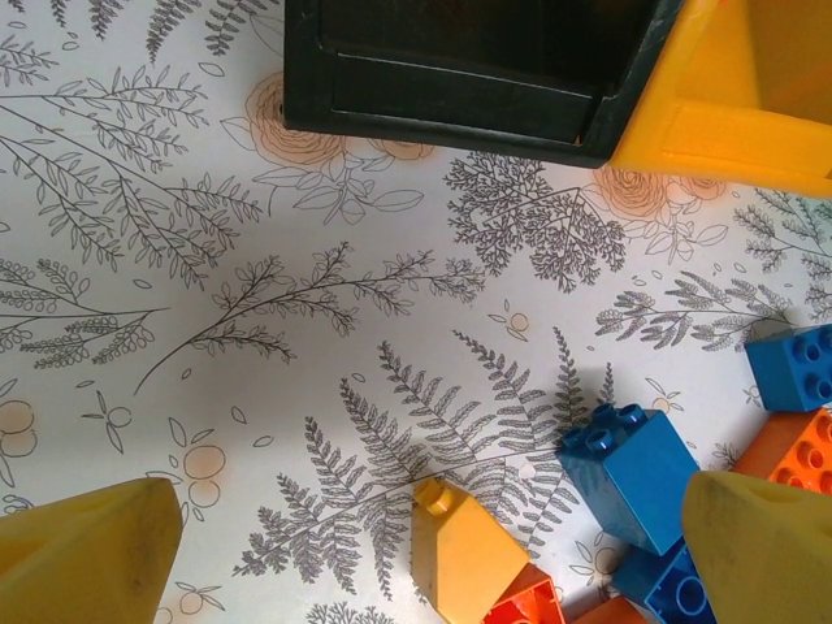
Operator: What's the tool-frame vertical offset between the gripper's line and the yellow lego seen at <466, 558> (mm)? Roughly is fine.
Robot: down 62 mm
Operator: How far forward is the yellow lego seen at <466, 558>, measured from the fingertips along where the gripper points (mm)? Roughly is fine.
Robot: 36 mm
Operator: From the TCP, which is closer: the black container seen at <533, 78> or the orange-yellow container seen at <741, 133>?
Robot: the black container
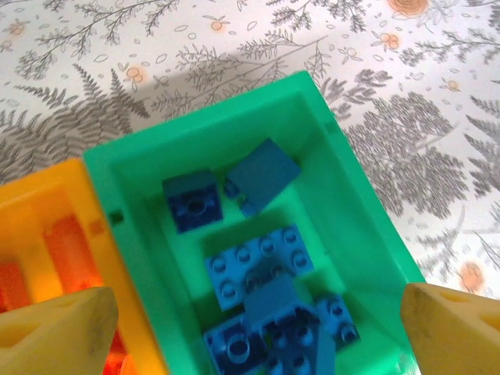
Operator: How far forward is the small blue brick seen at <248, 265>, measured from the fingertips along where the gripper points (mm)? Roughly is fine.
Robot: 80 mm
